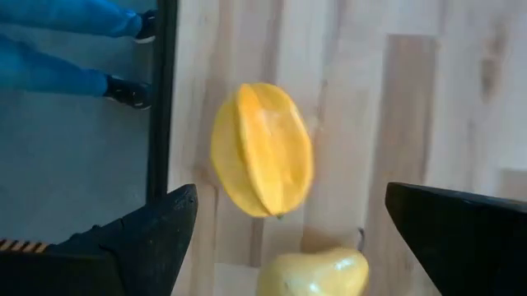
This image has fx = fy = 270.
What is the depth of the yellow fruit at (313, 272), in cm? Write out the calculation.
Actual size ≈ 8.7 cm
Endpoints: (260, 272), (368, 272)
Apparent size = 368 − 260 = 108 px
Distance = focal length × actual size / apparent size = 270 × 8.7 / 108 = 21.8 cm
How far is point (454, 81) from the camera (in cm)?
21.6
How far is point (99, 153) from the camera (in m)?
1.141
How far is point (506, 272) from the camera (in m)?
0.060
